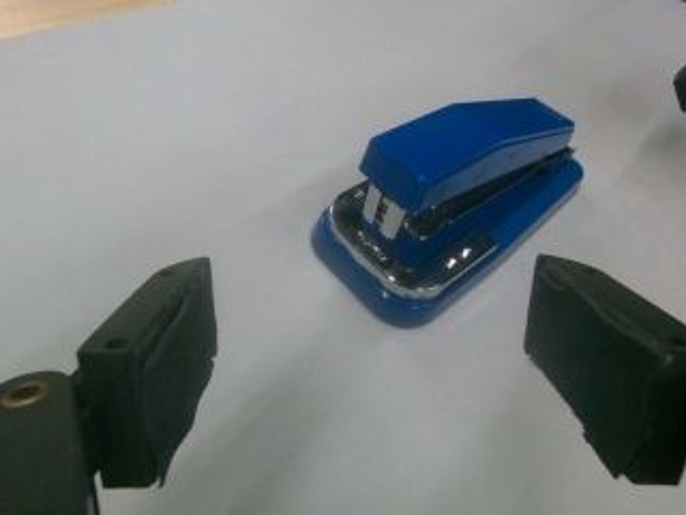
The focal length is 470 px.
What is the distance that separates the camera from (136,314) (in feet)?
0.240

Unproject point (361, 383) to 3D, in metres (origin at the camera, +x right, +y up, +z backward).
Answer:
(0.006, -0.040, -0.148)

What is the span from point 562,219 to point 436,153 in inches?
4.07

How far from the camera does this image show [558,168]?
0.217 metres

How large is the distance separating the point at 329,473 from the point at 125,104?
0.179 m

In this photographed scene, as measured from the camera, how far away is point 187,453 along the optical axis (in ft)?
0.414

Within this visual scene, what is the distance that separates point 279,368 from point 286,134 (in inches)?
4.52

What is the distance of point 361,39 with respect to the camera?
0.280 metres

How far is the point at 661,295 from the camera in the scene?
0.195 metres

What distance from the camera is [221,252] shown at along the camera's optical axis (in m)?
0.169

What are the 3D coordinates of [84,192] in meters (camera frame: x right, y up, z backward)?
(-0.099, 0.025, -0.174)

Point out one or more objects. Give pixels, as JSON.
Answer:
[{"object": "stapler", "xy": [451, 202]}]

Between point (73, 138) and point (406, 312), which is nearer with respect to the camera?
point (406, 312)

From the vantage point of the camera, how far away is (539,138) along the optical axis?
0.569 ft

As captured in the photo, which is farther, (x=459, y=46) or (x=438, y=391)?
(x=459, y=46)

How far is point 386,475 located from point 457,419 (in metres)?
0.029

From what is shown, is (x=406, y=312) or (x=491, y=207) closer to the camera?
(x=406, y=312)

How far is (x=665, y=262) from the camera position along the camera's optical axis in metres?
0.207
